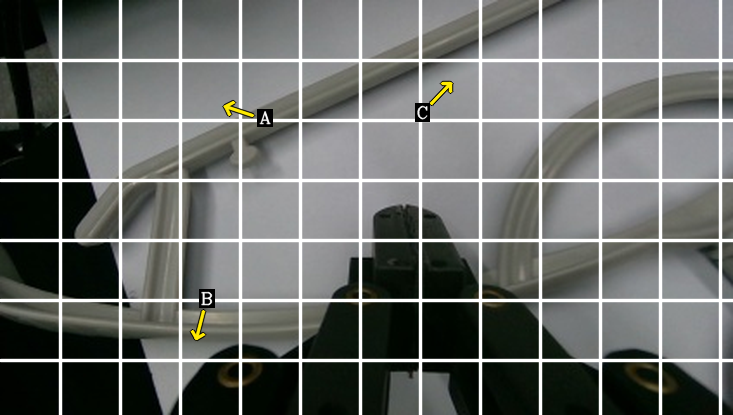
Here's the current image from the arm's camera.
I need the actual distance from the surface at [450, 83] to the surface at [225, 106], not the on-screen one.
10 centimetres

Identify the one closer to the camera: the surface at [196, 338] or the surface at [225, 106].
the surface at [196, 338]

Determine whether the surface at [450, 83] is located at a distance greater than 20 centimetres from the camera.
no

